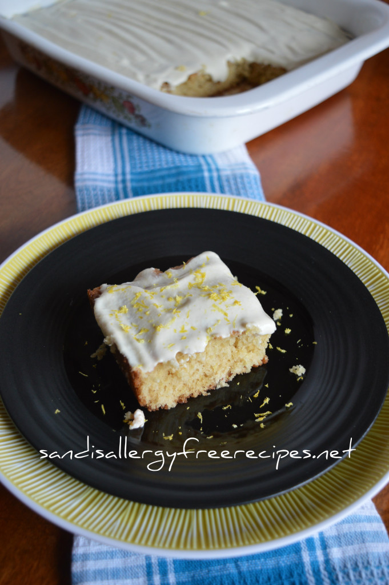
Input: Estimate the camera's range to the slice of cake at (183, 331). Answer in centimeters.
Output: 36.3cm
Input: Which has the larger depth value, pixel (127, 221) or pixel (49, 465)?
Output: pixel (127, 221)
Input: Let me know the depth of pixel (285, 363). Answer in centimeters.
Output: 38.3cm
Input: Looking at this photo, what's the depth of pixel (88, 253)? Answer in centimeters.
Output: 42.1cm
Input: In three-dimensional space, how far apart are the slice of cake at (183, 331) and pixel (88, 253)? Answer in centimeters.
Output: 8.9cm
